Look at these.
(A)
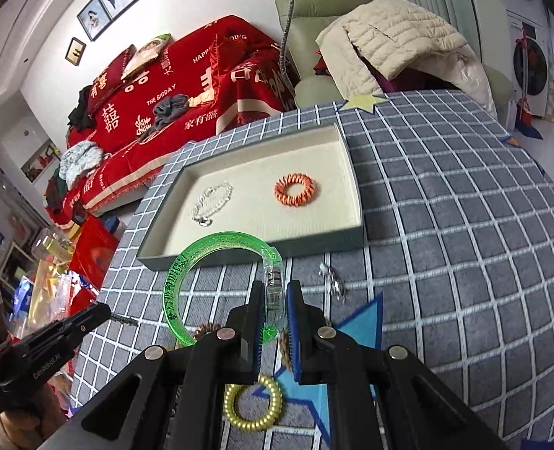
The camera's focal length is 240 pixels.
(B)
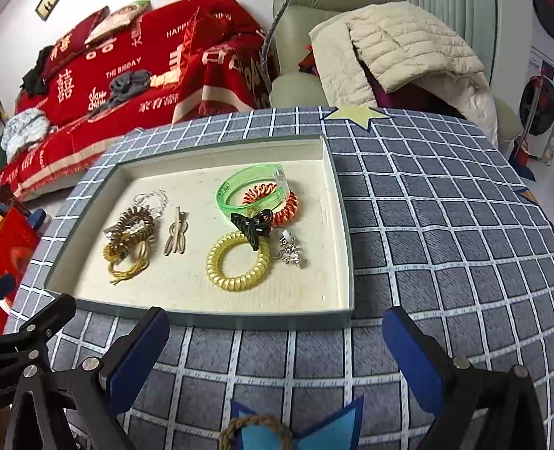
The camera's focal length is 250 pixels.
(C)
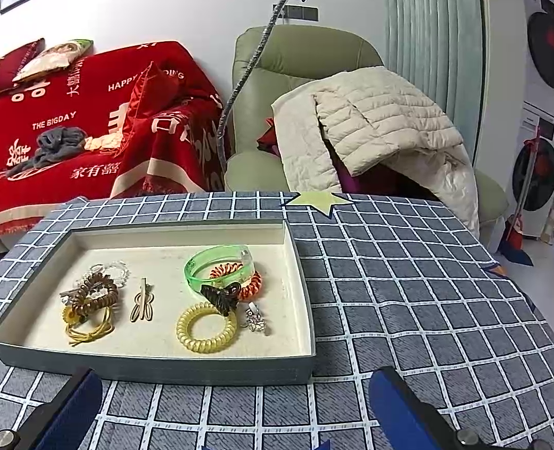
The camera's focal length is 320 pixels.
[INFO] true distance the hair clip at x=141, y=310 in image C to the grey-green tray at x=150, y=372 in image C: 90mm
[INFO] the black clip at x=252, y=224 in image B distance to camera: 205mm
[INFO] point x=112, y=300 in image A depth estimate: 300mm
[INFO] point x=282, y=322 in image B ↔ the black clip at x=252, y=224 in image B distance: 85mm
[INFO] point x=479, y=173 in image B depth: 265mm
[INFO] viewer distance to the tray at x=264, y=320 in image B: 150mm
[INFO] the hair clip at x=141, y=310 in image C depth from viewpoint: 278mm
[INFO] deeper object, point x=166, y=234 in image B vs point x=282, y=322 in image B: point x=166, y=234 in image B
